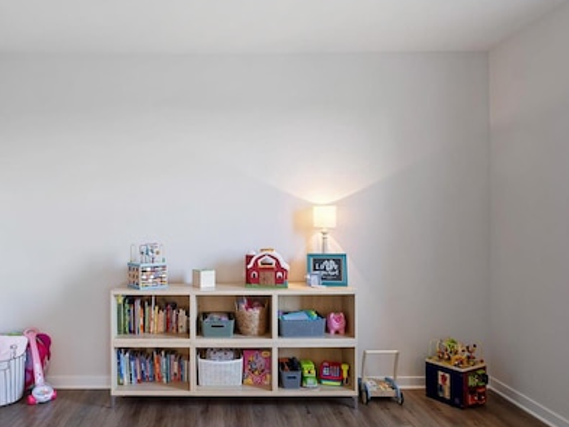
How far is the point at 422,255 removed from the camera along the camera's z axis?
3883 millimetres

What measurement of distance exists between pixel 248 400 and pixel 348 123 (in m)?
2.28

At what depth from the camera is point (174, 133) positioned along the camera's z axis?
3642 millimetres

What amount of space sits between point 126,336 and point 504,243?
115 inches

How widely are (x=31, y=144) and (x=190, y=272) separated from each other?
163cm

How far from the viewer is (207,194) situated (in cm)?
366

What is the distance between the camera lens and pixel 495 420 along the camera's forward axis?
128 inches

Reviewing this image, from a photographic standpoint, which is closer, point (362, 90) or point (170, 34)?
point (170, 34)

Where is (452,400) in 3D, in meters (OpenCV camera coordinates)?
(1.18, 1.34, 3.47)

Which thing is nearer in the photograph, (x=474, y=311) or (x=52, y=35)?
(x=52, y=35)

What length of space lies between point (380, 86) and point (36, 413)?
3.55 metres

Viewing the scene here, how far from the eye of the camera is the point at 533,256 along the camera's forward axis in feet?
11.2

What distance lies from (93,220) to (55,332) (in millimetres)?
942

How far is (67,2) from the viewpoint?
2719 mm

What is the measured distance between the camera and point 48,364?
3422mm

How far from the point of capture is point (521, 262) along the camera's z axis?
140 inches

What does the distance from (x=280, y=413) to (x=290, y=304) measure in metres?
0.83

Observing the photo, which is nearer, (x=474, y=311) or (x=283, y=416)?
(x=283, y=416)

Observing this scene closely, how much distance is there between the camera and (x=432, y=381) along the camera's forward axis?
363 centimetres

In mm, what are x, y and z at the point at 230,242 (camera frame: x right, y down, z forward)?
(-439, 234, 3677)

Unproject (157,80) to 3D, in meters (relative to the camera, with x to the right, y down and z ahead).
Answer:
(-1.02, -1.06, 3.63)
